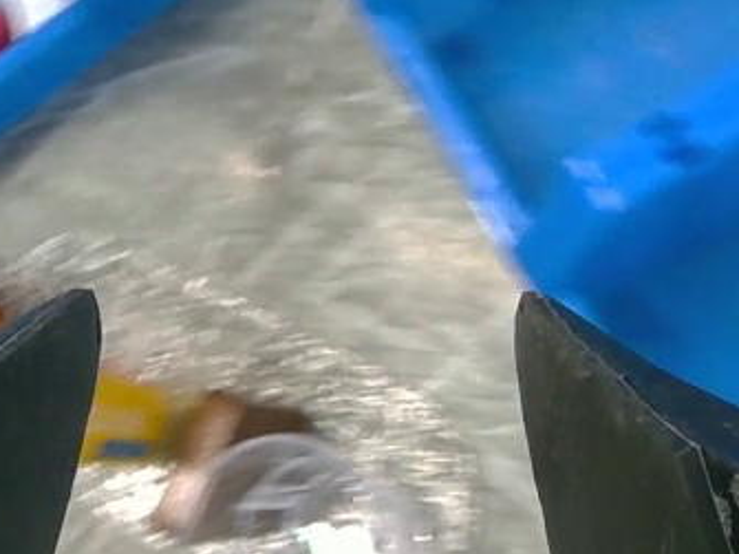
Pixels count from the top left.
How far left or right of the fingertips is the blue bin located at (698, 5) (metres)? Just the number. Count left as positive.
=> -0.172
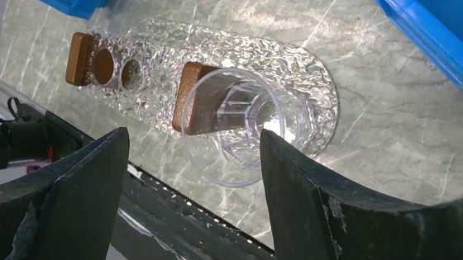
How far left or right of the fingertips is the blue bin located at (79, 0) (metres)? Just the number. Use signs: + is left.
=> 0.163
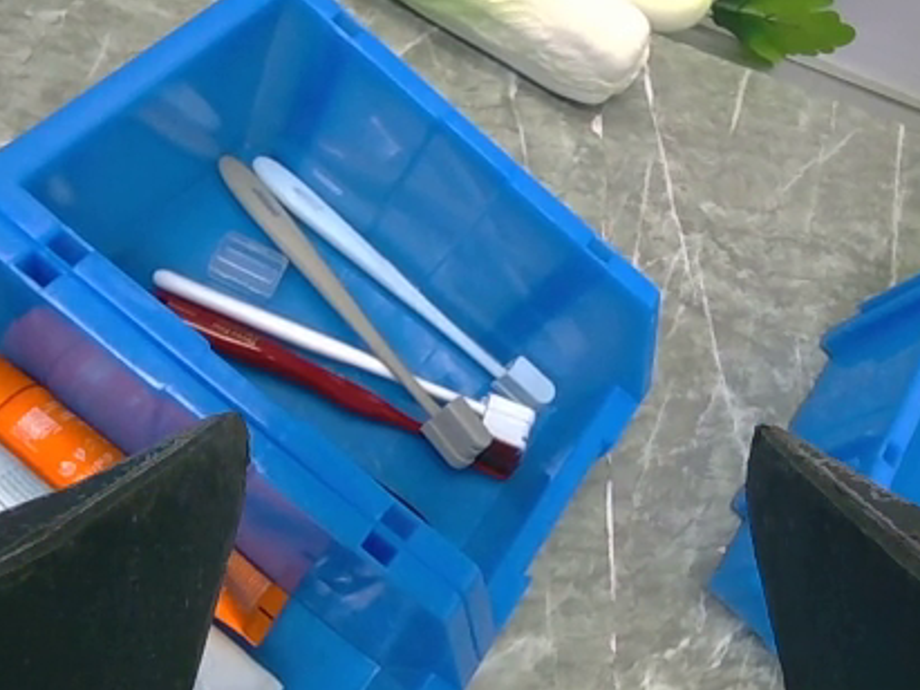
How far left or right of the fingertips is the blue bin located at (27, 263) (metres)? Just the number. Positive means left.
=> 0.151
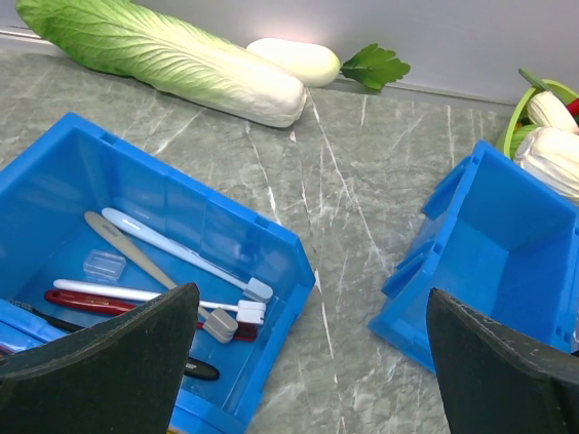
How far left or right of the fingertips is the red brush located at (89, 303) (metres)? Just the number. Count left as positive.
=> 0.202
